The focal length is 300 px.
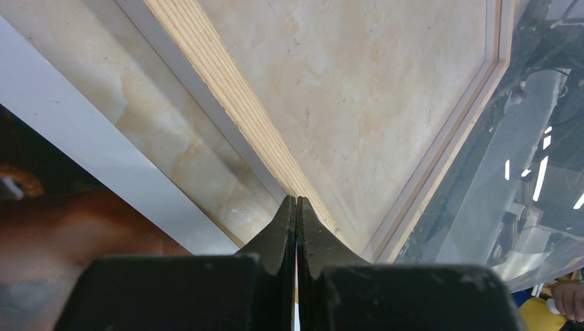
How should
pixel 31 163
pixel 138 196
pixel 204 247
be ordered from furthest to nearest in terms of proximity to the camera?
pixel 204 247 > pixel 138 196 > pixel 31 163

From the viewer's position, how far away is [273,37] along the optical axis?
14.1 cm

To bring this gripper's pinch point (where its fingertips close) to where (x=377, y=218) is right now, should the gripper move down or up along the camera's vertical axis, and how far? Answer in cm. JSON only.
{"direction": "down", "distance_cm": 2.8}

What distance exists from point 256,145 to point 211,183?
0.101 feet

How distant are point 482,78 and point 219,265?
40.9 centimetres

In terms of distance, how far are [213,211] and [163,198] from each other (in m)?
0.03

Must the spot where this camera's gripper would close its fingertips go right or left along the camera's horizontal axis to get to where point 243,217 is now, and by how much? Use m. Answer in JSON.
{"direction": "left", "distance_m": 0.028}

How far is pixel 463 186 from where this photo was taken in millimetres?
429

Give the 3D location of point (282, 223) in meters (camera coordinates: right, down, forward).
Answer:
(-0.005, 0.020, 0.105)

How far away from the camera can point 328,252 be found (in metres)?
0.08

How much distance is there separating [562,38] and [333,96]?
1.401ft

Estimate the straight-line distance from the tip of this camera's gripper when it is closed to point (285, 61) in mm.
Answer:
72

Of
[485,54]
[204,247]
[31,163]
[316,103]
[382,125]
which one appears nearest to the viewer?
[31,163]

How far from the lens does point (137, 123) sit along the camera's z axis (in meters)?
0.11

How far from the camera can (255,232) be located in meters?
0.17

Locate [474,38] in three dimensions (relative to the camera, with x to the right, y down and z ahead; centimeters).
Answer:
(19.2, -13.6, 31.8)

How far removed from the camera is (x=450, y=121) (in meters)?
0.32

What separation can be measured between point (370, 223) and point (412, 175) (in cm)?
7.4

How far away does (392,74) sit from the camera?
0.22 m

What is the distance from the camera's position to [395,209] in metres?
0.28

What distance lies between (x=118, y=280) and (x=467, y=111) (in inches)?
14.91

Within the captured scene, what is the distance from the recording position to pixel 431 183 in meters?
0.30

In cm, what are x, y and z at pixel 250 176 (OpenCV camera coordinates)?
(-2.4, 0.6, 15.4)

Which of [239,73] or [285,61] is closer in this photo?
[239,73]

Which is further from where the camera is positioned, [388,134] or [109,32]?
[388,134]

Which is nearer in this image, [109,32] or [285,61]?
[109,32]

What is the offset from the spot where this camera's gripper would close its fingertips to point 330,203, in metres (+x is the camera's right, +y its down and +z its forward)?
(0.024, 0.007, 0.062)
